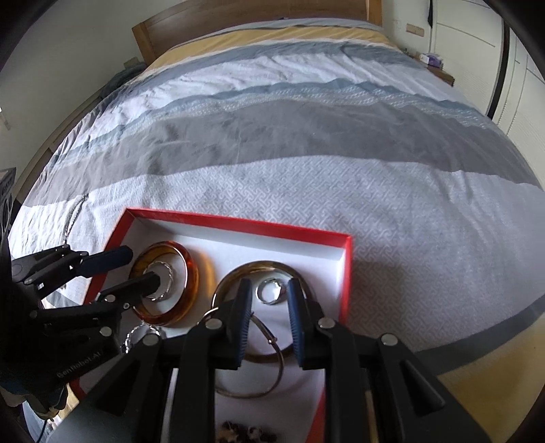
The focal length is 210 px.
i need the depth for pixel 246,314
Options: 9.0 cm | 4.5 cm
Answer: 9.0 cm
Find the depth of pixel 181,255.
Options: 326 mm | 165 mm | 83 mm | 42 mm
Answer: 165 mm
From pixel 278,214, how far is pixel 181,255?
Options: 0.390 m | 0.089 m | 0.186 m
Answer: 0.089 m
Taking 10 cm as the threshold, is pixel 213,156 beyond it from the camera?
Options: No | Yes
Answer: Yes
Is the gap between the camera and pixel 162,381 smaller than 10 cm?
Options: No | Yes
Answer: Yes
